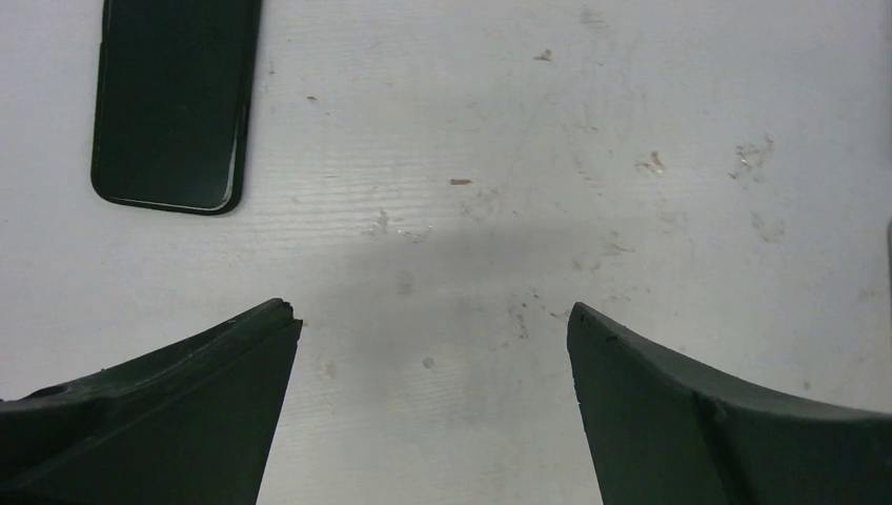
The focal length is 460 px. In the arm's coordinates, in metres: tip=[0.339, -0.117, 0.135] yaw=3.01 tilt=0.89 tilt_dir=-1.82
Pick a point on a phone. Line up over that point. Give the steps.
Phone: pixel (178, 49)
Going straight down, the gripper lands at: (408, 285)
Gap right in the image ~ -0.125 m
Gap up in the image ~ 0.127 m
Image right, in the arm's axes = (cos(yaw), sin(yaw)) = (cos(3.01), sin(3.01)) = (-0.991, 0.131)
Image up, in the arm's axes = (-sin(yaw), cos(yaw)) = (-0.131, -0.991)
Move = gap right * image right + gap up * image up = -0.125 * (-0.991, 0.131) + 0.127 * (-0.131, -0.991) = (0.107, -0.142) m
Goal = tip + move = (0.339, -0.117) + (0.107, -0.142) = (0.446, -0.259) m
Length of the move = sqrt(0.107**2 + (-0.142)**2) = 0.178 m
Lined up before moving (within 0.02 m)? 0.178 >= 0.02, so no
